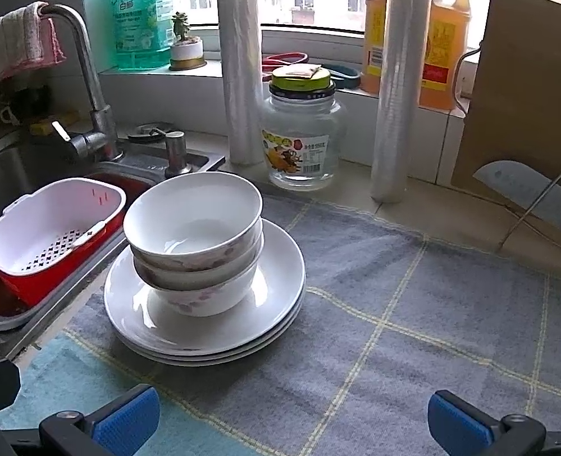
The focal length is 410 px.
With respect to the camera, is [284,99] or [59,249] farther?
[59,249]

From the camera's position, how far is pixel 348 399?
0.995 feet

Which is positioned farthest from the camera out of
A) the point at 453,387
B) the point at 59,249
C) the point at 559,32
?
the point at 59,249

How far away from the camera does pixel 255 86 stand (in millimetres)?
548

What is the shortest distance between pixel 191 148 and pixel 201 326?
400 mm

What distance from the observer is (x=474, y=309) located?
37.3 centimetres

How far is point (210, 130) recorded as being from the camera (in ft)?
2.333

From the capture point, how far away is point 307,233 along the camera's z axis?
0.475 meters

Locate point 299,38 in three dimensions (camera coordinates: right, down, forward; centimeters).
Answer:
(3.0, -32.7, 66.4)

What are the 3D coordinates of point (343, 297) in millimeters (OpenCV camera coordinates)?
(60, 66, 392)

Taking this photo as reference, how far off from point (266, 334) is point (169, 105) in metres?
0.542

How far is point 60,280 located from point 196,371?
0.789 ft

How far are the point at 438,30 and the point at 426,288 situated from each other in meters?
0.327

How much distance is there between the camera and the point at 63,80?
816mm

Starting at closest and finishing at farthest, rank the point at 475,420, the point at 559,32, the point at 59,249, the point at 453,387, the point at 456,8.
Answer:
the point at 475,420 → the point at 453,387 → the point at 559,32 → the point at 456,8 → the point at 59,249

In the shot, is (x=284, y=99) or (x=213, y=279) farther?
(x=284, y=99)

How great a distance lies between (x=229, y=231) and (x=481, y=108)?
31.1 cm

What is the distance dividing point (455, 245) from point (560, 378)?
0.195 meters

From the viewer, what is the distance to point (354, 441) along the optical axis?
0.273 m

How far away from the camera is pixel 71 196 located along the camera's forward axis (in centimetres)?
59.6

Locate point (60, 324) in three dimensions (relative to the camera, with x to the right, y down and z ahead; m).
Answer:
(-0.227, 0.091, 0.378)

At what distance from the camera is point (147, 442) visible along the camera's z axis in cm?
27.6

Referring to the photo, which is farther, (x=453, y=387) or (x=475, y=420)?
(x=453, y=387)
